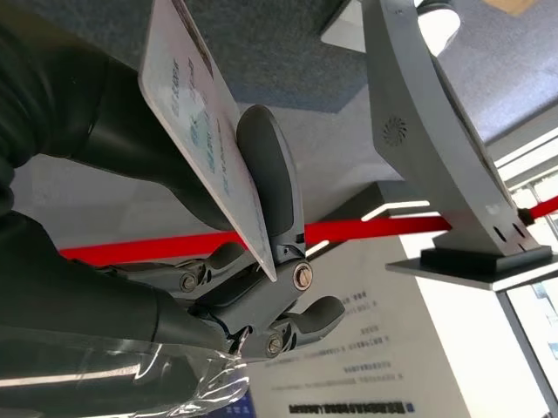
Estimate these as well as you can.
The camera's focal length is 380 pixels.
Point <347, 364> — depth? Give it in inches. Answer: 145.7 inches
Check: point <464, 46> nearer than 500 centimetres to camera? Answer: yes
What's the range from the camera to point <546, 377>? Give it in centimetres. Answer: 345.1 centimetres
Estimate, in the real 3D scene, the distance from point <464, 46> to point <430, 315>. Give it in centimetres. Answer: 204.6 centimetres
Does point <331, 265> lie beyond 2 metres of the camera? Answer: yes
